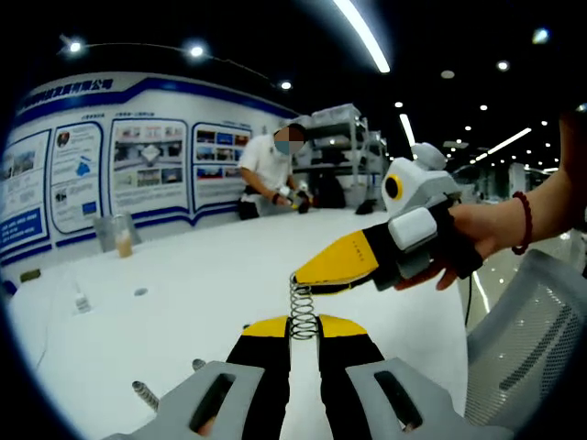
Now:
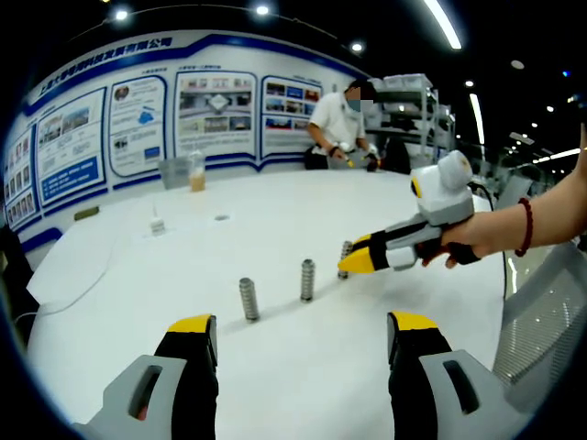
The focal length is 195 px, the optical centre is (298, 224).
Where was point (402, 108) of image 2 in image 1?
[332, 141]
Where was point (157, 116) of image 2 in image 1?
[93, 168]
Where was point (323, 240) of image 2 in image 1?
[238, 314]
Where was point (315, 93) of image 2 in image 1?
[244, 137]
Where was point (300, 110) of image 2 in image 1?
[230, 157]
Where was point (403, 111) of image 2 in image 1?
[333, 144]
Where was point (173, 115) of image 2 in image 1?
[108, 168]
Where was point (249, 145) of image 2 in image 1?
[182, 198]
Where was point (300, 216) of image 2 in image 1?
[218, 284]
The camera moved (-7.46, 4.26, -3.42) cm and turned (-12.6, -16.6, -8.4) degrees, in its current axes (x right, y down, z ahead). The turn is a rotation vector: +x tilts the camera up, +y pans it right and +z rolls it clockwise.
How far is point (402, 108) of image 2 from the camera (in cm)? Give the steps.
Match in image 1: (332, 141)
Lens distortion: too large to triangulate
Estimated depth ≈ 297.4 cm
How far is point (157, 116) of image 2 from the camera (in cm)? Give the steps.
Match in image 1: (93, 168)
Lens distortion: too large to triangulate
Estimated depth ≈ 136.8 cm
